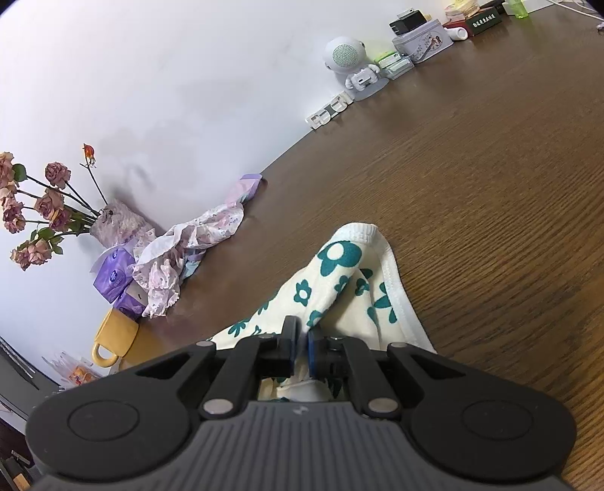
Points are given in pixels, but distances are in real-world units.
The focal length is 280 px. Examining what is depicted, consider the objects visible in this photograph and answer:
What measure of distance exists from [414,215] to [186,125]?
23.04 inches

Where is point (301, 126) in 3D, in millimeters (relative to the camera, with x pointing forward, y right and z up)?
(579, 0, 287)

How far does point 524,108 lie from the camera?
0.528 feet

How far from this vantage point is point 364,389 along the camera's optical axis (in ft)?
0.205

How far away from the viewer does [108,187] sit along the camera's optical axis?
651 millimetres

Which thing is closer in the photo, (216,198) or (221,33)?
(221,33)

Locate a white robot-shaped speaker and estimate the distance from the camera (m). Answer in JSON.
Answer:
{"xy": [347, 60], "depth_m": 0.431}

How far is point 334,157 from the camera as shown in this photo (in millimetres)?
367

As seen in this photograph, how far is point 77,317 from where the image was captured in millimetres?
1029

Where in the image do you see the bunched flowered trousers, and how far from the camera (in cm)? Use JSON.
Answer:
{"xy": [339, 279], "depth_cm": 14.0}

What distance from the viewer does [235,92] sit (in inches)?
20.85

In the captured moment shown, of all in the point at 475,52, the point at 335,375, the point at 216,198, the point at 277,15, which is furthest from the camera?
the point at 216,198

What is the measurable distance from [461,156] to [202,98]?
0.561 meters

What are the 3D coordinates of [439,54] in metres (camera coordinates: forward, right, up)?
(0.380, 0.258, 0.377)

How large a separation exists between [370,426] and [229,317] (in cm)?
25.0

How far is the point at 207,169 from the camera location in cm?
63.9

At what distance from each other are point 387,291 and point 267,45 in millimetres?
570

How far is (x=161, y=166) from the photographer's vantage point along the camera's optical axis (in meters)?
0.628

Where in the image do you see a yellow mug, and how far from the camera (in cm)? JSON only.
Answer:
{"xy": [113, 335], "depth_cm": 49.6}

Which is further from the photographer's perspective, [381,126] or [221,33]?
[221,33]
